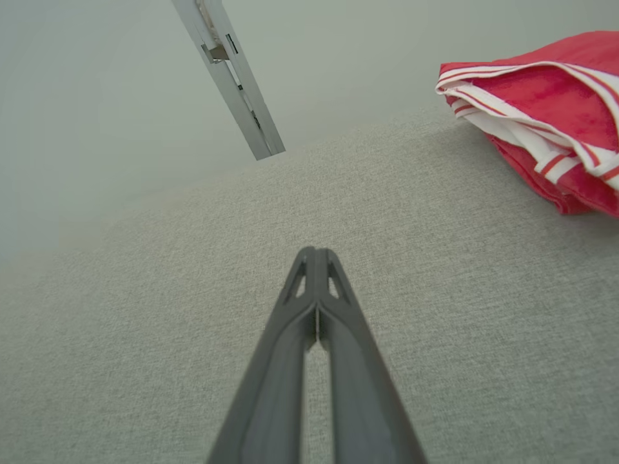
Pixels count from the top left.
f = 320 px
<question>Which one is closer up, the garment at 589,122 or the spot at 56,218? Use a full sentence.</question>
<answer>Out of the garment at 589,122 and the spot at 56,218, closest to the camera is the garment at 589,122.</answer>
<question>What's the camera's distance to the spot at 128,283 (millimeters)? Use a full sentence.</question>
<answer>The spot at 128,283 appears at a camera distance of 304 mm.</answer>
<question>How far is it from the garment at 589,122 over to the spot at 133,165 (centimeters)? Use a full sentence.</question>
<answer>The Euclidean distance from the garment at 589,122 to the spot at 133,165 measures 82.1 cm.</answer>
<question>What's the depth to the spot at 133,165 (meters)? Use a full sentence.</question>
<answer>The spot at 133,165 is at a depth of 0.751 m.</answer>
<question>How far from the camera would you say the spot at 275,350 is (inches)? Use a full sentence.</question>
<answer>The spot at 275,350 has a depth from the camera of 2.6 in.</answer>
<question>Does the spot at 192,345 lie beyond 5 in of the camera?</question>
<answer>Yes.</answer>
